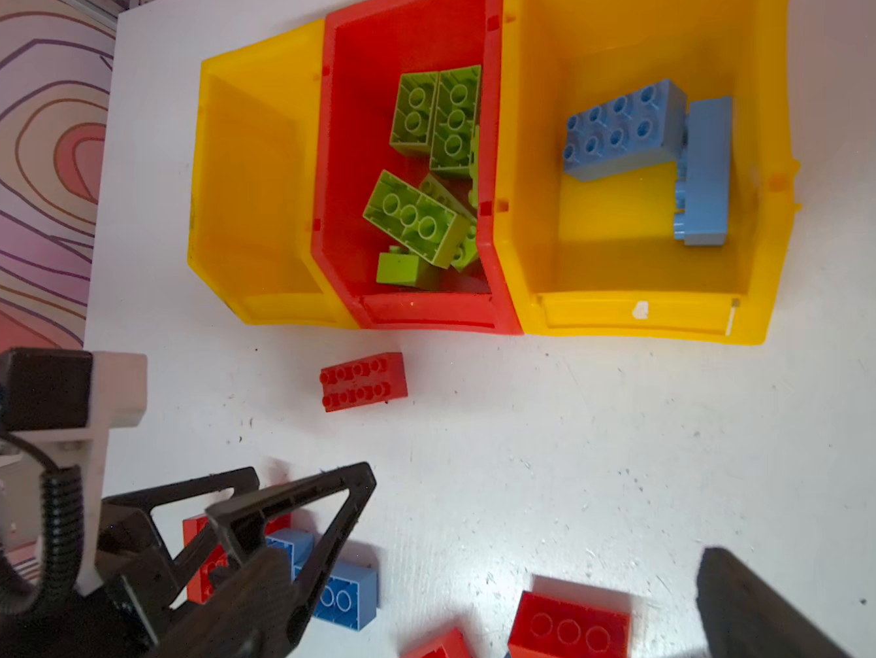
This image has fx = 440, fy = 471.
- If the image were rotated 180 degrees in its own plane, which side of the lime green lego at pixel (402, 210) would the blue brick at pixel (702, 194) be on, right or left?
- Left
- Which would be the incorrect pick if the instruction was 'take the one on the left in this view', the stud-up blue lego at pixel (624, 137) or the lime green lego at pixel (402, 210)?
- The stud-up blue lego
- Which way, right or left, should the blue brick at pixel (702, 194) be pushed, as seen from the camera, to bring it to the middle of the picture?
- Left
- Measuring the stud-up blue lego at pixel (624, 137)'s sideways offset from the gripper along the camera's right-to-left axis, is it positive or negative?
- Negative
